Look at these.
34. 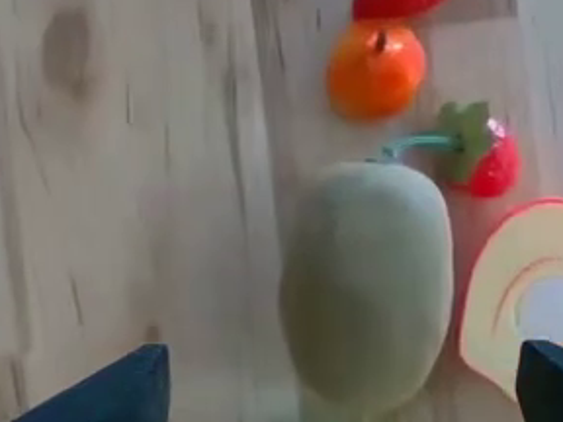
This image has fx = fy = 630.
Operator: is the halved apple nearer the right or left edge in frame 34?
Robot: Right.
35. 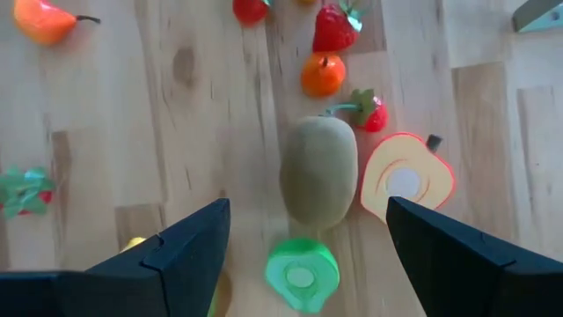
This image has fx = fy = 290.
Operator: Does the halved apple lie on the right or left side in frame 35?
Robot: Right.
